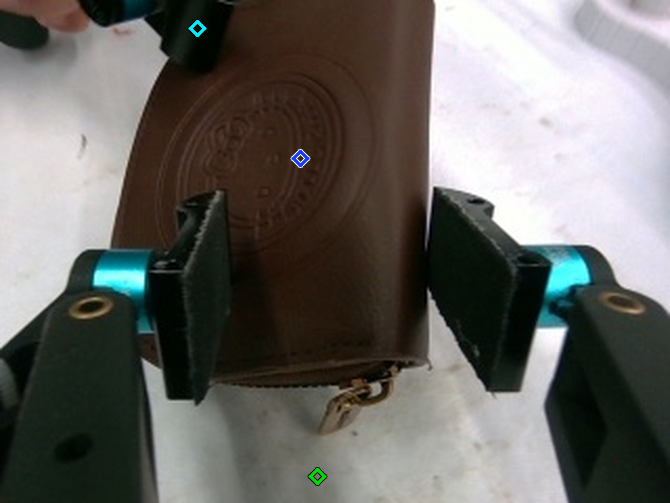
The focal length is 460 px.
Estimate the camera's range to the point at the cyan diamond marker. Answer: 4.5 inches
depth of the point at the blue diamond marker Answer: 3.9 inches
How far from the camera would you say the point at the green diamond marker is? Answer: 4.4 inches
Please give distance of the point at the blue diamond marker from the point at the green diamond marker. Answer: 3.1 inches
